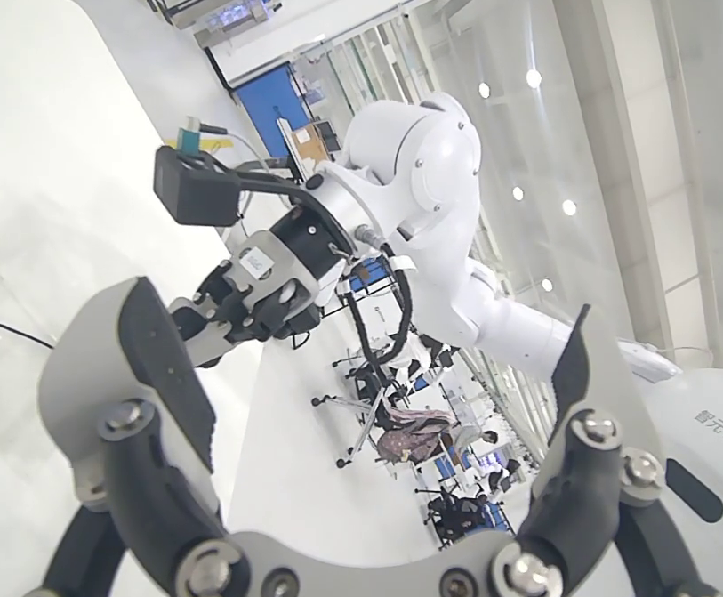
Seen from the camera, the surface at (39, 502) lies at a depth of 0.24m.
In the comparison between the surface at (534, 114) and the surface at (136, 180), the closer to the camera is the surface at (136, 180).
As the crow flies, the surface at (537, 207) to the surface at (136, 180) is 5.95m.
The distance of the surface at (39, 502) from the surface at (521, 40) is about 5.73m.
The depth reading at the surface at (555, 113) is 4.83m.
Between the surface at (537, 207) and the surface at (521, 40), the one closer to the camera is the surface at (521, 40).
